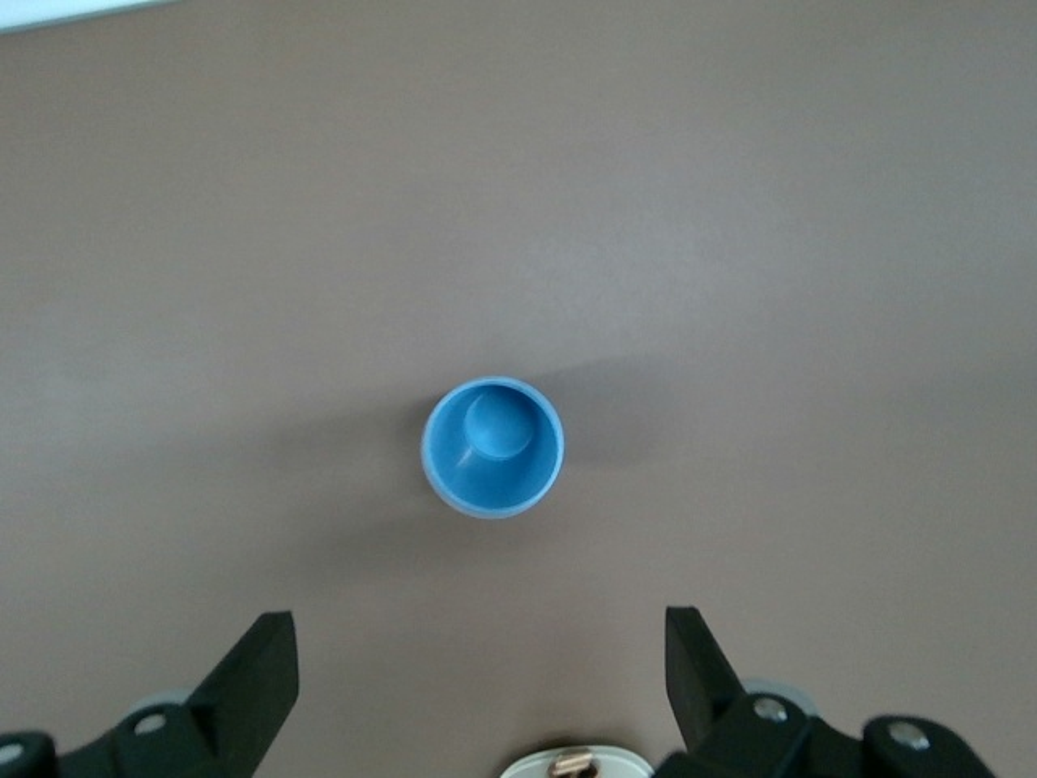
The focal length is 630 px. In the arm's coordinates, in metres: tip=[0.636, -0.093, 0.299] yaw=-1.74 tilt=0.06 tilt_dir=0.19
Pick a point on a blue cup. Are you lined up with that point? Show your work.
Blue cup: pixel (495, 441)
Spot straight below the gripper: (512, 446)
Gap right in the picture ≈ -0.013 m
Gap up in the picture ≈ 0.004 m
Picture right, in the arm's axes = (cos(yaw), sin(yaw)) = (cos(-1.74), sin(-1.74)) = (-0.168, -0.986)
Picture up, in the arm's axes = (-sin(yaw), cos(yaw)) = (0.986, -0.168)
Move = gap right · picture right + gap up · picture up = -0.013 · (-0.168, -0.986) + 0.004 · (0.986, -0.168) = (0.006, 0.012) m
Target = tip + move = (0.636, -0.093) + (0.006, 0.012) = (0.642, -0.081) m
Length of the move = √(0.006² + 0.012²) = 0.013 m
Lined up (within 0.02 m)? 0.013 < 0.02, so yes
